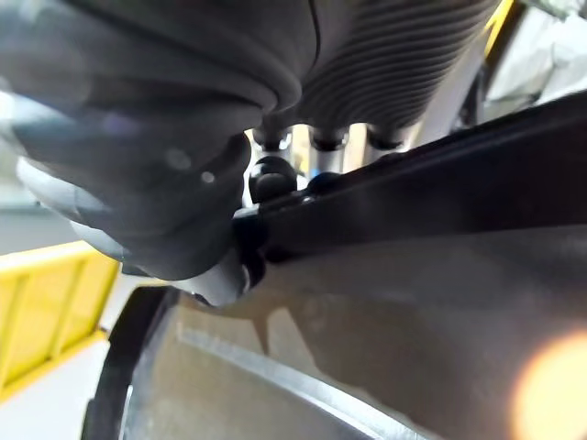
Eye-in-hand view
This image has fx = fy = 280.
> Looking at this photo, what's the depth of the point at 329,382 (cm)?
10.9 centimeters.
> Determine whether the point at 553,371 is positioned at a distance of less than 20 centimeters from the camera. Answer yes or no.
yes
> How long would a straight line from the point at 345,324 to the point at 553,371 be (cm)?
Somewhere around 5.7 centimeters.
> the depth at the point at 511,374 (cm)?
About 6.8 centimeters.
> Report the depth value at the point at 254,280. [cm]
Around 10.7 centimeters.
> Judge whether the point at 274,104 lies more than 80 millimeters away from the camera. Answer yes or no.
no
